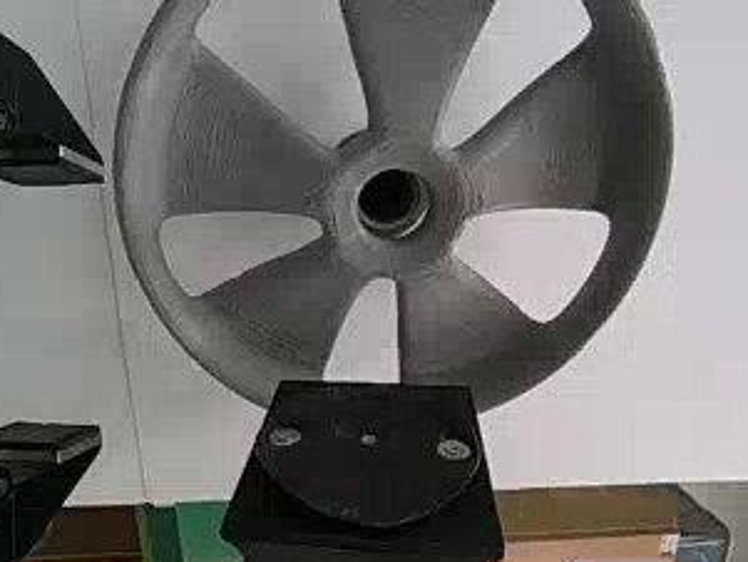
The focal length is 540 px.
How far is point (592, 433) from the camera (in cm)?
48.0
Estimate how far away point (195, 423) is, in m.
0.461
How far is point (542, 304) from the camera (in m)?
0.437
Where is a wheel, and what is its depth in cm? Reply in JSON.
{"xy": [570, 152], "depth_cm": 29.3}
